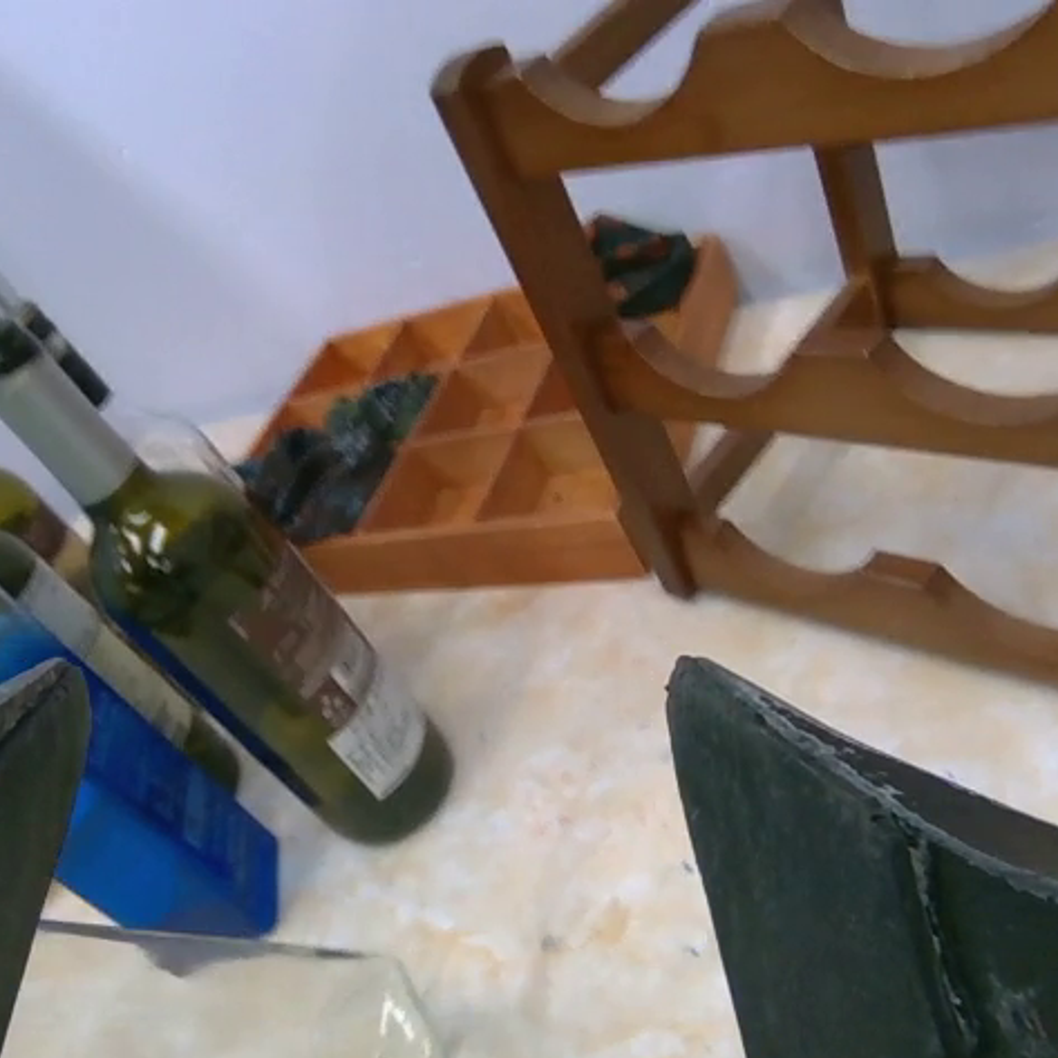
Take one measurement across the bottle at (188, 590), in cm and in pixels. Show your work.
Real size ≈ 6.9 cm
Edges: (138, 641), (261, 518)
Size in the image = √((261 − 138)² + (641 − 518)²) = 174 px
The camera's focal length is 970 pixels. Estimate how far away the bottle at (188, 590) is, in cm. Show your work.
Depth = focal length × real size / size in the image = 970 × 6.9 / 174 = 38.5 cm
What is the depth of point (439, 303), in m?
0.781
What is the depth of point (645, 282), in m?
0.615
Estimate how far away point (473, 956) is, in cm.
40.8
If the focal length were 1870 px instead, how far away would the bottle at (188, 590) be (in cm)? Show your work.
Depth = focal length × real size / size in the image = 1870 × 6.9 / 174 = 74.2 cm
